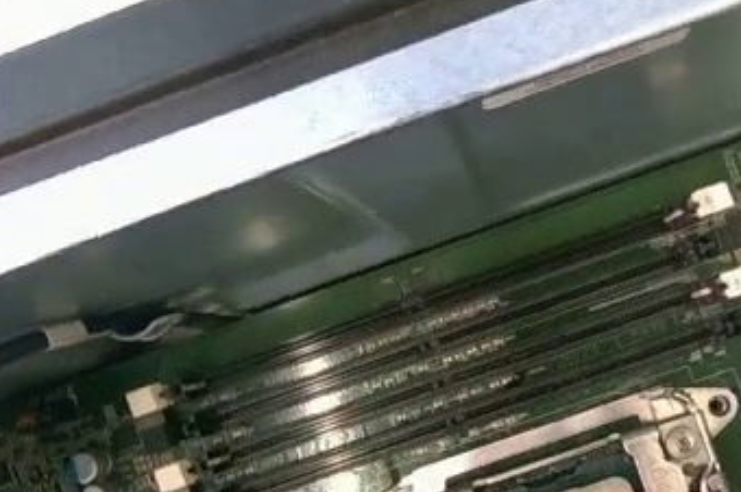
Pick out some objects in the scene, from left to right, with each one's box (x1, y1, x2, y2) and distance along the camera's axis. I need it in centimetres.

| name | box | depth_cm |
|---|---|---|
| silver cylindrical capacitor | [68, 451, 105, 485] | 22.3 |
| black memory slot | [233, 283, 693, 462] | 22.4 |

